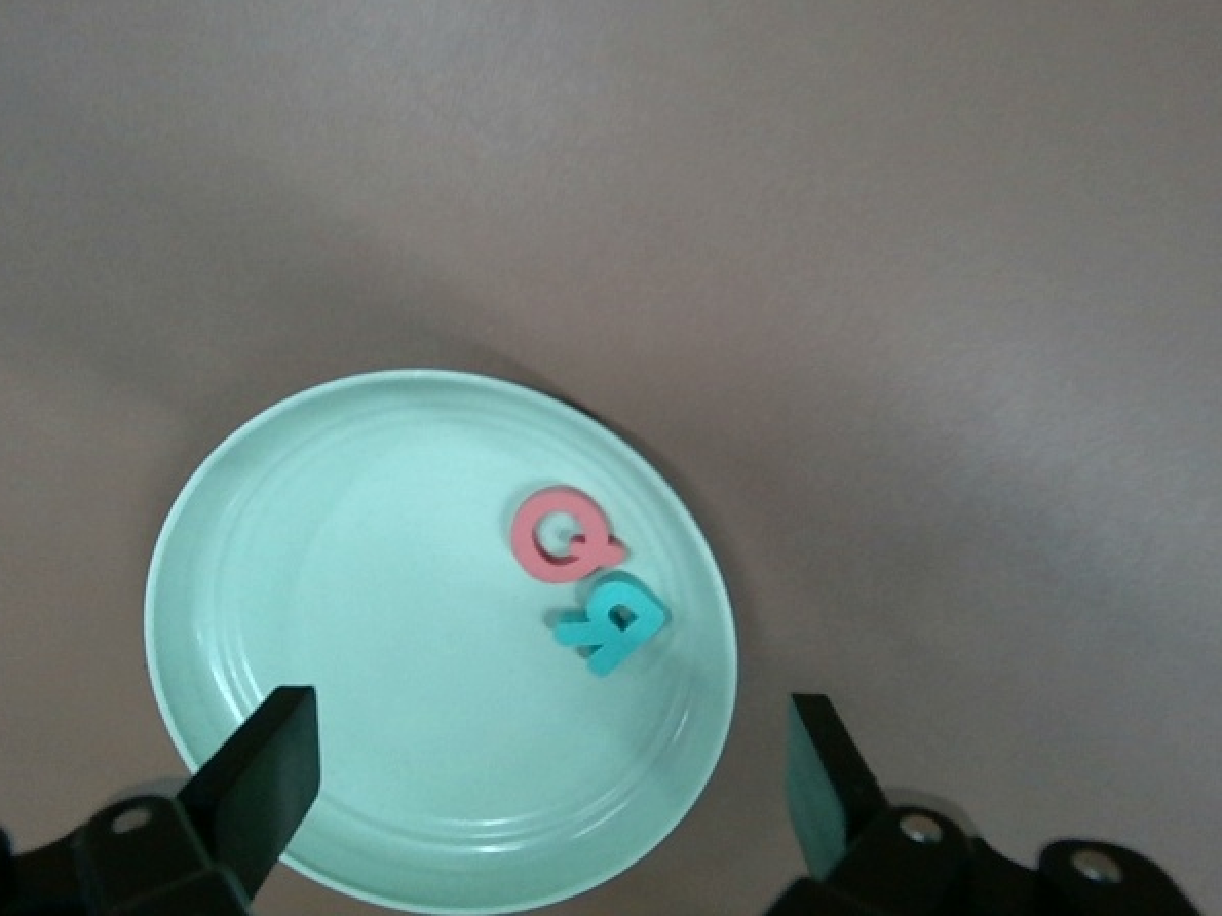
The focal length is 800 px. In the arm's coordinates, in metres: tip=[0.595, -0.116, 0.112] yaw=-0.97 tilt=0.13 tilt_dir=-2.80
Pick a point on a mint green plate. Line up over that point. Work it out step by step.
Mint green plate: at (335, 557)
Spot straight below the gripper: (583, 551)
Error right in the picture ≈ -0.089 m
Error up in the picture ≈ -0.006 m
Picture right, in the arm's axes = (cos(yaw), sin(yaw)) = (cos(-0.97), sin(-0.97)) = (0.565, -0.825)
Picture up, in the arm's axes = (-sin(yaw), cos(yaw)) = (0.825, 0.565)
Move = error right × picture right + error up × picture up = -0.089 × (0.565, -0.825) + (-0.006) × (0.825, 0.565) = (-0.055, 0.070) m
Goal = tip + move = (0.595, -0.116) + (-0.055, 0.070) = (0.540, -0.046) m
Length of the move = √((-0.055)² + 0.070²) = 0.089 m
Already lined up (within 0.02 m)? 0.089 ≥ 0.02, so no
